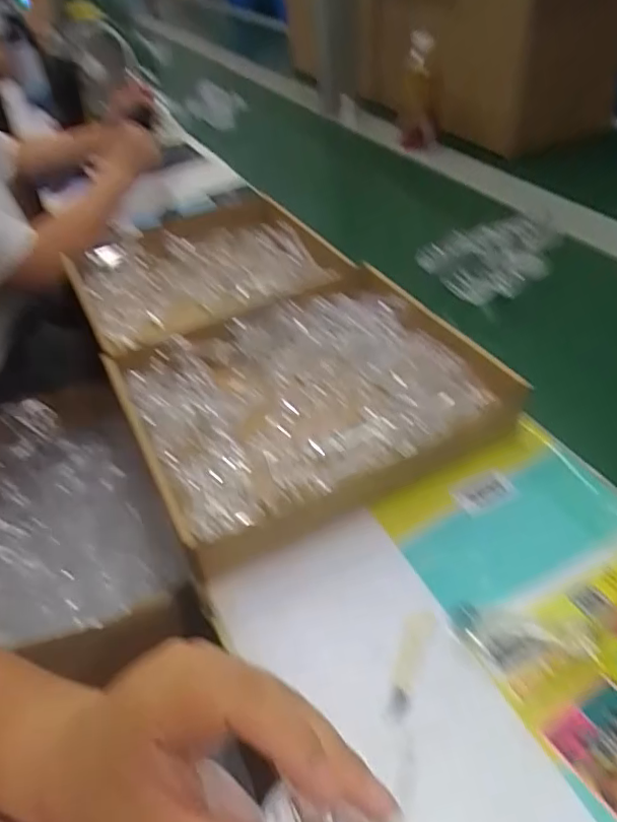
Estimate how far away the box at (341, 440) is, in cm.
56.6
